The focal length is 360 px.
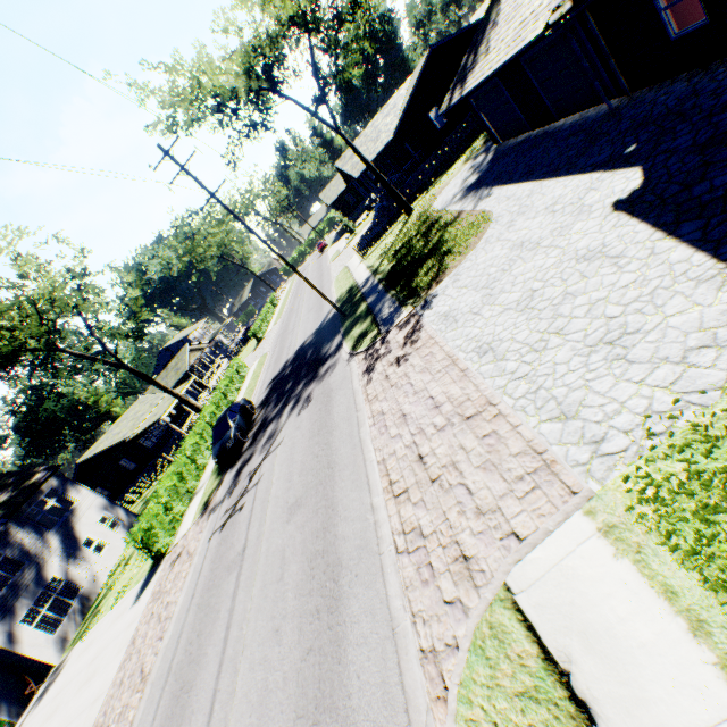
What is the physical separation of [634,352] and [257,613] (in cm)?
966

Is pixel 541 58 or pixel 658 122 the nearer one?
pixel 658 122

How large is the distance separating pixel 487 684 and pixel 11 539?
1138 inches

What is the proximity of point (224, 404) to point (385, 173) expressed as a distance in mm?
37549

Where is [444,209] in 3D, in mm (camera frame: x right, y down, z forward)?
(4556, -8634, 20391)

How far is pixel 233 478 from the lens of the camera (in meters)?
17.1

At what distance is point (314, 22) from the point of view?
19.6m

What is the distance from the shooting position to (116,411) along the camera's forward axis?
214 feet

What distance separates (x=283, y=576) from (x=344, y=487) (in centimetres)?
253

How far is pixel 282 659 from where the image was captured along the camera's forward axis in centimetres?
710

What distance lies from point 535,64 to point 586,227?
33.0ft

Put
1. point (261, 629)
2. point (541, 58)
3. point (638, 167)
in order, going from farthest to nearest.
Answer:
point (541, 58)
point (638, 167)
point (261, 629)

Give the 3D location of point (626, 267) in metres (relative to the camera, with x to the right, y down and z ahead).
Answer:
(5.11, -1.86, 7.06)

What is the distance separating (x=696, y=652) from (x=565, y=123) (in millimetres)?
17876

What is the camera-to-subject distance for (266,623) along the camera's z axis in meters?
8.21

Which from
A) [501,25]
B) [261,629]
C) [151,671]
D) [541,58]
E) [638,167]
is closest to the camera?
[261,629]

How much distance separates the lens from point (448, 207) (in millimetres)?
20203

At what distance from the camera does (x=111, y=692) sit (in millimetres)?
11883

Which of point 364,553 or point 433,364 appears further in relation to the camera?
point 433,364

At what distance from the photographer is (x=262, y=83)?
25.2 m

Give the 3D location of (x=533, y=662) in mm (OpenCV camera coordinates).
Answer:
(1891, 3332, 4047)

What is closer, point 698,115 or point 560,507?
point 560,507

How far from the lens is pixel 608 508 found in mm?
4508
